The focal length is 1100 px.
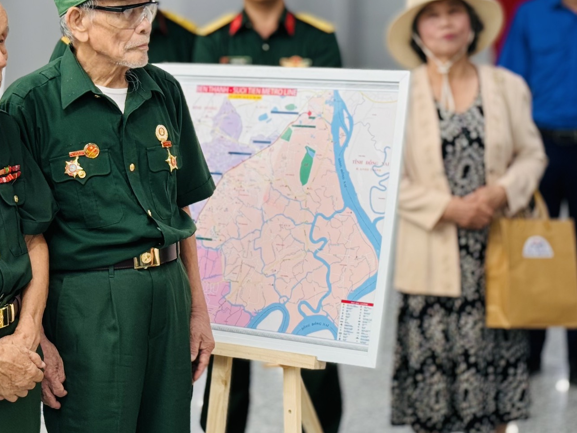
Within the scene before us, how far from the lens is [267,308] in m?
2.83

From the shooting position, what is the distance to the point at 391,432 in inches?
166

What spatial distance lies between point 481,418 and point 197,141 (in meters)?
1.40

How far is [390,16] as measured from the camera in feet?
42.1

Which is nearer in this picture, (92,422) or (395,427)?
(92,422)

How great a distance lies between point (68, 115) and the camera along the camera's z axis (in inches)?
91.3

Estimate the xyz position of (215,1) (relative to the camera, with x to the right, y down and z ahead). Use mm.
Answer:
(-768, -2246, 11332)

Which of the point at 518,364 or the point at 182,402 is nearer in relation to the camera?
the point at 182,402

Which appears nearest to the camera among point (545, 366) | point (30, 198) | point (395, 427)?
point (30, 198)

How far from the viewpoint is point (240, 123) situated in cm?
295

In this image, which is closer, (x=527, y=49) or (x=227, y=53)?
(x=227, y=53)

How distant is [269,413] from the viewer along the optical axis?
438 centimetres

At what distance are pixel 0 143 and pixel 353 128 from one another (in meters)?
0.97

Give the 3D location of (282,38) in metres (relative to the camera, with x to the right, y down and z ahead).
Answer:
(-0.02, -0.59, 3.59)

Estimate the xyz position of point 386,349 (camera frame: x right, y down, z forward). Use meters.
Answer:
(0.47, 0.64, 5.34)

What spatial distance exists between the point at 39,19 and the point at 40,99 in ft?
23.6

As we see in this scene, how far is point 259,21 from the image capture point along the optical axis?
3.60 meters

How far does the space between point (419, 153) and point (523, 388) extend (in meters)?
0.80

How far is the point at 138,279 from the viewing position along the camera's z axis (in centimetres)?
233

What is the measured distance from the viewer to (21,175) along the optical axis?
7.30 feet

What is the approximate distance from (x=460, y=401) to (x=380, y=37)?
32.6 ft

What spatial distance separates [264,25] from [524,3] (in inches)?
67.9

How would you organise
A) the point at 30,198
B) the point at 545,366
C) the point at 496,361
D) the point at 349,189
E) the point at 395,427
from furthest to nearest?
1. the point at 545,366
2. the point at 395,427
3. the point at 496,361
4. the point at 349,189
5. the point at 30,198
